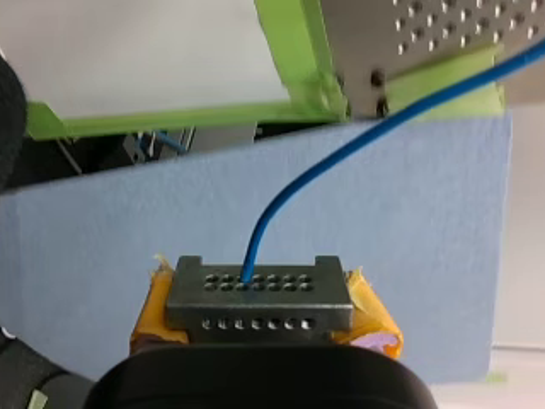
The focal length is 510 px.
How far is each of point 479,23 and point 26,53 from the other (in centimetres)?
37.0

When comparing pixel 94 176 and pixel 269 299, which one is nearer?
pixel 269 299

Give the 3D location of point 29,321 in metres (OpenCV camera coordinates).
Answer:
(-0.331, 0.159, 0.685)

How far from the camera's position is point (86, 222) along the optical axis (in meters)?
0.523

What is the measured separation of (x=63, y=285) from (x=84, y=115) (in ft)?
0.758

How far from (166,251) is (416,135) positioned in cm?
28.5

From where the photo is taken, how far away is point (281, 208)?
518 mm

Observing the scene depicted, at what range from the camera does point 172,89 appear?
44.5cm

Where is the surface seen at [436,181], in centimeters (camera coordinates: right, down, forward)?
(15.1, -2.1, 48.0)

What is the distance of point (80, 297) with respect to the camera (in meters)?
0.634

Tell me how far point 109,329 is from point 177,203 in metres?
0.298

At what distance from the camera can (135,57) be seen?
422 millimetres

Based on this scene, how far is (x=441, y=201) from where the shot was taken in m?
0.499

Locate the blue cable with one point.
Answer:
[361, 145]

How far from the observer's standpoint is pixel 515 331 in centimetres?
72.8

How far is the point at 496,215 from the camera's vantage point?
51.0 centimetres

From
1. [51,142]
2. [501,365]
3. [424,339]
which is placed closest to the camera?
[424,339]

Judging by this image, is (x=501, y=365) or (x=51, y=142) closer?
(x=501, y=365)
